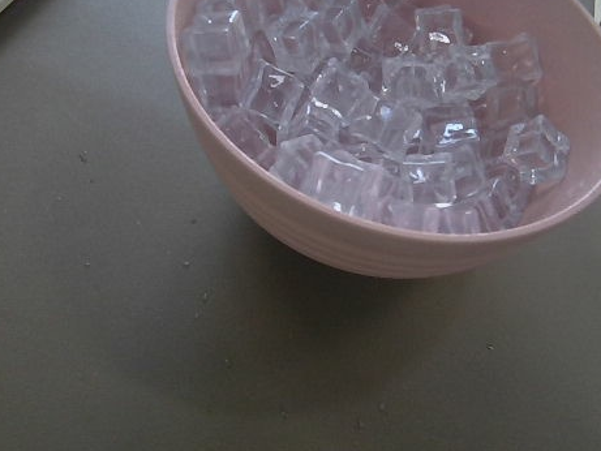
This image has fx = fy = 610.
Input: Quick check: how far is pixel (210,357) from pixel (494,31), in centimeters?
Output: 22.8 centimeters
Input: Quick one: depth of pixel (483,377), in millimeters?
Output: 282 millimeters
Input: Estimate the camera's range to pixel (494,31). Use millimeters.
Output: 326 millimeters
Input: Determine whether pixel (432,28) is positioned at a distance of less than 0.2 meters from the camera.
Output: no
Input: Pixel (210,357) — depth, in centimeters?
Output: 27.0 centimeters
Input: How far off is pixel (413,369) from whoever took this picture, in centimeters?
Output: 27.9 centimeters
